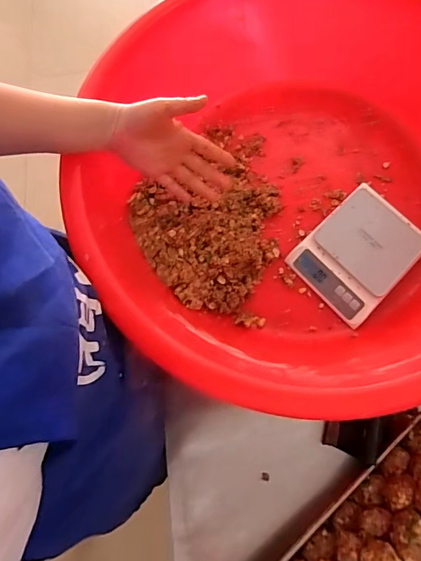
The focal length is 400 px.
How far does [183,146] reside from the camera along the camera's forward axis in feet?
1.744

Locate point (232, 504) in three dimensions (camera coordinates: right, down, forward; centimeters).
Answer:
(3.9, 27.1, 58.8)

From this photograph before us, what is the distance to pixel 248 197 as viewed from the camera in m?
0.654

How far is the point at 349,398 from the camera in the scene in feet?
1.357

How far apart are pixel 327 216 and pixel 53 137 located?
1.337ft

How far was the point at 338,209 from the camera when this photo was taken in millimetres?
613

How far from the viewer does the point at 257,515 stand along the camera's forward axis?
579 mm

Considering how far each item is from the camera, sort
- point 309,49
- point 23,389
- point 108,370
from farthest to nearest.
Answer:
point 309,49 → point 108,370 → point 23,389

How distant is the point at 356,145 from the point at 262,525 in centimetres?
58.4

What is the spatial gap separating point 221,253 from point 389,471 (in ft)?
1.188

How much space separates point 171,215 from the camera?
592 mm

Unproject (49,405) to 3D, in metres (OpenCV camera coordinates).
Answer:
(-0.085, 0.061, 0.258)

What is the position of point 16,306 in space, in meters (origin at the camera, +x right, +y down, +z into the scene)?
(-0.105, 0.007, 0.253)

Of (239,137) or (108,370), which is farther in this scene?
(239,137)

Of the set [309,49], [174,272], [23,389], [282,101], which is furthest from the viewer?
[282,101]

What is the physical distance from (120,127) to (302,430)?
471mm

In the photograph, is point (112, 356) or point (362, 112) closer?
point (112, 356)

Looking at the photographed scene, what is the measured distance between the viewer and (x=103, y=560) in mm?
1352

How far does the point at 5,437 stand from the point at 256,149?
1.886ft

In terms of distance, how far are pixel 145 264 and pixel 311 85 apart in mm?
456

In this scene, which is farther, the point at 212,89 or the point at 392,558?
the point at 212,89

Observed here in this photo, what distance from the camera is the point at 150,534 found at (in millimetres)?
1377

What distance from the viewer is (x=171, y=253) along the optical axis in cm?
57.6
